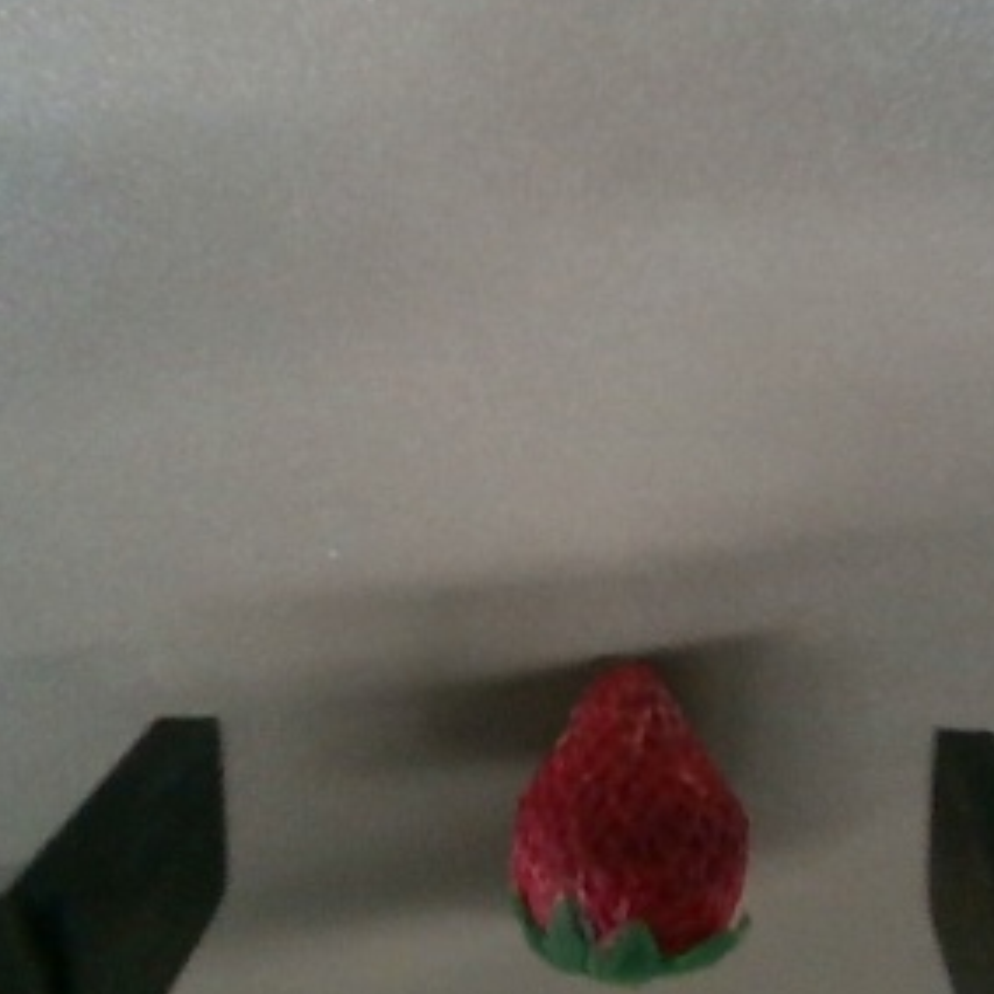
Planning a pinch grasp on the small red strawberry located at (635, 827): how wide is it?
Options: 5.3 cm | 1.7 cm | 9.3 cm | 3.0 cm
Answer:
3.0 cm
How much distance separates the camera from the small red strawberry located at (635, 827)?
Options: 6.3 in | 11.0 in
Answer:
6.3 in
